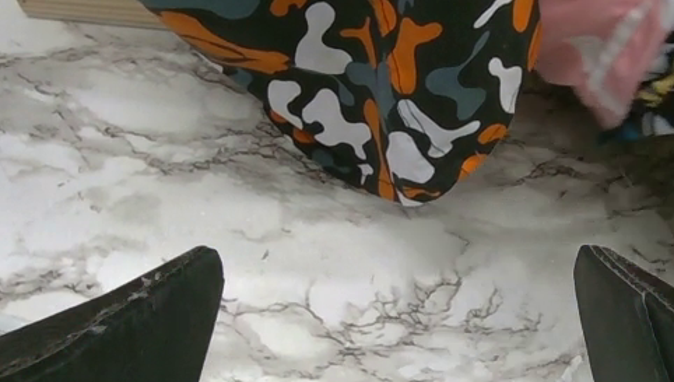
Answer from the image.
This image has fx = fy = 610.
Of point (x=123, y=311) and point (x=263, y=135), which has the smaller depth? point (x=123, y=311)
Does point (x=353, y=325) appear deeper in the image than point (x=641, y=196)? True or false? false
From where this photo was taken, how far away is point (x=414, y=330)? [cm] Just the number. 35.7
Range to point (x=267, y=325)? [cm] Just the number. 35.3
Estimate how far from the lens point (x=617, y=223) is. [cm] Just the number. 40.3
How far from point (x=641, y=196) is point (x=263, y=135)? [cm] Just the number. 27.3
